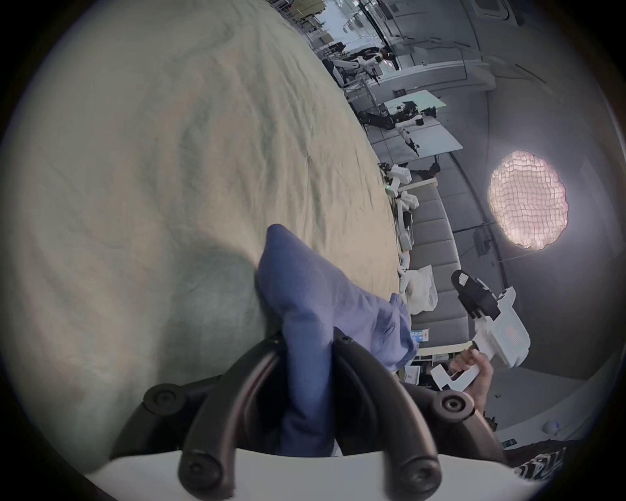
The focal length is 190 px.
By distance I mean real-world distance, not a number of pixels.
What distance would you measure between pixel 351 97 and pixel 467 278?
4.263 metres

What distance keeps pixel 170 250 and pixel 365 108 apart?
4794 millimetres

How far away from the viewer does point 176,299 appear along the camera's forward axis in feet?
0.238

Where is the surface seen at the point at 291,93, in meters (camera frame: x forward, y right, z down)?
(0.218, -0.033, -0.245)

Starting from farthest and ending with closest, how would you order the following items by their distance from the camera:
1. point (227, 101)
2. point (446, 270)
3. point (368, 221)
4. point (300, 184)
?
point (446, 270)
point (368, 221)
point (300, 184)
point (227, 101)

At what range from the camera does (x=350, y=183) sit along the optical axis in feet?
1.197

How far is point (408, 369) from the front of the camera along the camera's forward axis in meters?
1.694

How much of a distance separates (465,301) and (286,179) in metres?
0.348

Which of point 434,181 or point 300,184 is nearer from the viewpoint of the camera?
point 300,184

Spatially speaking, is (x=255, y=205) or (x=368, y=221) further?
(x=368, y=221)

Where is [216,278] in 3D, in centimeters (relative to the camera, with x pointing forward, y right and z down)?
(9.5, -5.5, 1.5)

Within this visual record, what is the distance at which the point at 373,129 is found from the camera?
3356 mm

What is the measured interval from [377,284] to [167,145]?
16.31 inches

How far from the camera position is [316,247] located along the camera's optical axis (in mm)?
199

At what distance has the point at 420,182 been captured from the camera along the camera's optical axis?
1217 mm

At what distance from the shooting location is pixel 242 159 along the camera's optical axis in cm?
12.5

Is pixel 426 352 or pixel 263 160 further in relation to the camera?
pixel 426 352

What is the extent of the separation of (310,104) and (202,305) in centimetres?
36.2

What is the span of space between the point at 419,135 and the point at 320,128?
11.333 ft

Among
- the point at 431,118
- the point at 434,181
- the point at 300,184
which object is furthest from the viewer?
the point at 431,118

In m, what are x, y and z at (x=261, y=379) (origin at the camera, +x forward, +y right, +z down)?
(0.061, -0.021, 0.052)

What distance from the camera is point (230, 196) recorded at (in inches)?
4.41

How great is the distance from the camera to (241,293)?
108 millimetres
